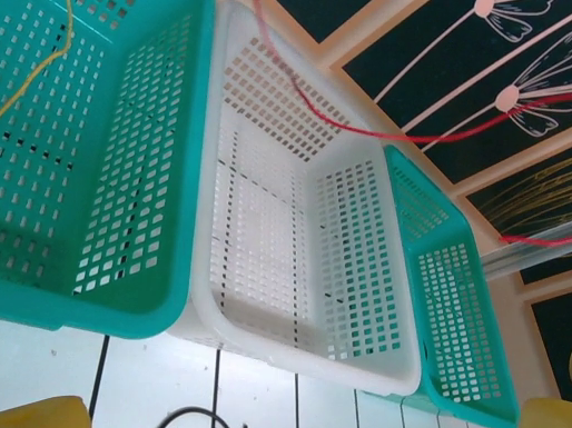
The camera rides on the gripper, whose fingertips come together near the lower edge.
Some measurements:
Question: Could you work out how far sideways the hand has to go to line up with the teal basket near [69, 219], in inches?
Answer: left: 6.6 in

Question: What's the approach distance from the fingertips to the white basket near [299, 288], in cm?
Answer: roughly 36.0 cm

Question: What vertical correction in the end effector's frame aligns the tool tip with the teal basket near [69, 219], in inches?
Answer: down: 1.8 in

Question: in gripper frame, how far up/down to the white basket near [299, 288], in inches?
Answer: down: 7.0 in

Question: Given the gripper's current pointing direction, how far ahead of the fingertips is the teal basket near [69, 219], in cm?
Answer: roughly 23.0 cm

